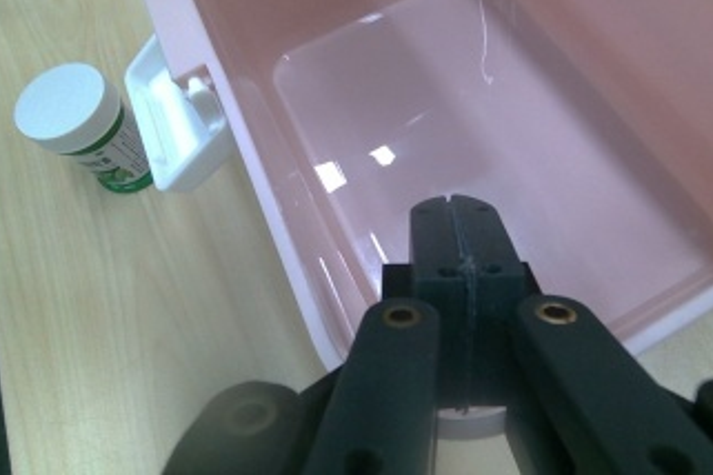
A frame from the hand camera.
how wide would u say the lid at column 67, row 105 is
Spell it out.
Four centimetres.

